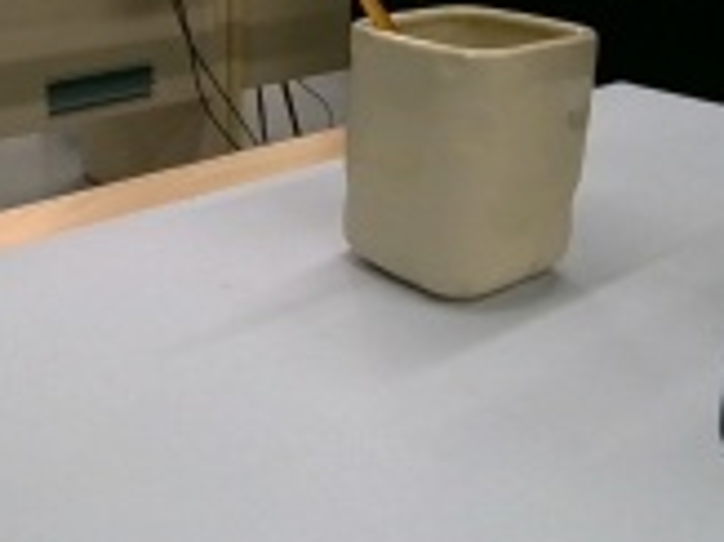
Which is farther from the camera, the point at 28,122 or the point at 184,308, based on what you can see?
the point at 28,122

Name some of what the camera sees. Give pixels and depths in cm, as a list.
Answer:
- cup [473, 153]: 38.3 cm

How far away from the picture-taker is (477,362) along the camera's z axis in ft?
1.240

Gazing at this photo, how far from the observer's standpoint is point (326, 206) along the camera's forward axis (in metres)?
0.514

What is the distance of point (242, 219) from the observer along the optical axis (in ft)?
1.615

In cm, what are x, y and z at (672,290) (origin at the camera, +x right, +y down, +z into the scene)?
(13.0, 0.8, 44.4)

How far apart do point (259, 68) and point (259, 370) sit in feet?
4.870

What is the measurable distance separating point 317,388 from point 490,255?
99mm

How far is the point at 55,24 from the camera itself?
1.478m

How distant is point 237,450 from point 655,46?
100.7 centimetres

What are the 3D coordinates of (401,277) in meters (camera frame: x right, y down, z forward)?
(0.015, 0.003, 0.425)

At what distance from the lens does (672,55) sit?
1.177 meters

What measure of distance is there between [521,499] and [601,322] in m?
0.128

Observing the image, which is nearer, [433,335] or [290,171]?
[433,335]

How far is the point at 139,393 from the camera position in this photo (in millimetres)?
341

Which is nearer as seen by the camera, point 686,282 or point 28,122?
point 686,282

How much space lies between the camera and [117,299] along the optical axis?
40.3 cm

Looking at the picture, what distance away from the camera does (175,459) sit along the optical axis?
12.12 inches
